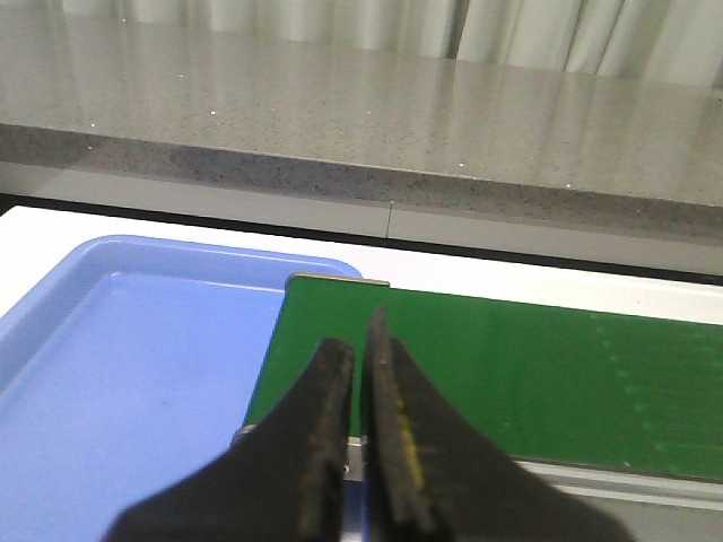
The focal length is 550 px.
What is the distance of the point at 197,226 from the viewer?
24.39 inches

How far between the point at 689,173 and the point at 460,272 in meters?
0.309

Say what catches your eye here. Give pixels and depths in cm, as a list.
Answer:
- green conveyor belt [497,374]: 35.5 cm
- blue tray [125,361]: 42.4 cm

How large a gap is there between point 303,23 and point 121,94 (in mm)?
483

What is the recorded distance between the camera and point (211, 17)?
1067 millimetres

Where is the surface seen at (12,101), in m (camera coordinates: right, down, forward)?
(-0.396, -0.164, 0.632)

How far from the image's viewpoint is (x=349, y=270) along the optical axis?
50.8 centimetres

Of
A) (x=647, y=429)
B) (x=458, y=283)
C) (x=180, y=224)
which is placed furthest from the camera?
(x=180, y=224)

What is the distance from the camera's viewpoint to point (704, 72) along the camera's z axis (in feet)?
3.532

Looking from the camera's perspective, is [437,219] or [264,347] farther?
[437,219]

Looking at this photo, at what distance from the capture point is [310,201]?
596 mm

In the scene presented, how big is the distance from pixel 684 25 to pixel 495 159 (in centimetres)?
70.1

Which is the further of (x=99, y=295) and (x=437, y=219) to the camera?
(x=437, y=219)

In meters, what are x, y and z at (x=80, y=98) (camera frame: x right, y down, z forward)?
(-0.331, -0.173, 0.657)

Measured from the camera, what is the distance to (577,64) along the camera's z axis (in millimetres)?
1073

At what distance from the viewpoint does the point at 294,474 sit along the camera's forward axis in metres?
0.065

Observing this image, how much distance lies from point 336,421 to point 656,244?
1.961ft

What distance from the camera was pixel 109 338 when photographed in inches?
17.49
